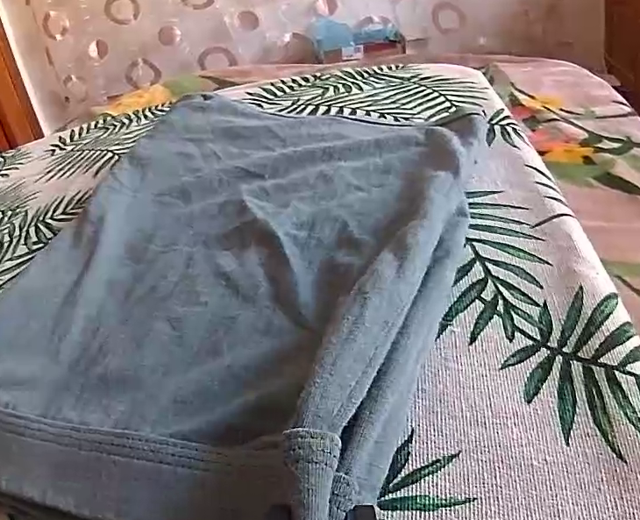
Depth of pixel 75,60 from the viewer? That's 83.2 inches.
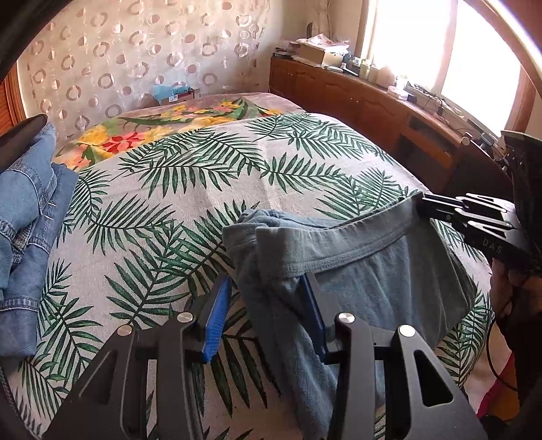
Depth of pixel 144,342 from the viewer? That's 2.5 inches.
